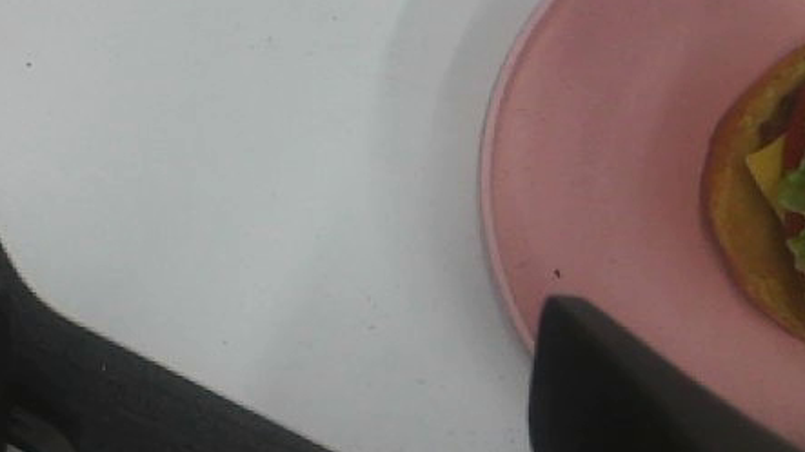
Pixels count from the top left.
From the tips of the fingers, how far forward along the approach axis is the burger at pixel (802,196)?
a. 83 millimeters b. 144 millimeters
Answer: b. 144 millimeters
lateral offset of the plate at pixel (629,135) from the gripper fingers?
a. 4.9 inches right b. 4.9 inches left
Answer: a. 4.9 inches right
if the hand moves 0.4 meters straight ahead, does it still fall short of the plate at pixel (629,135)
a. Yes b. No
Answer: b. No
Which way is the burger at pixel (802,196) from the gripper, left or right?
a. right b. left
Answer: a. right
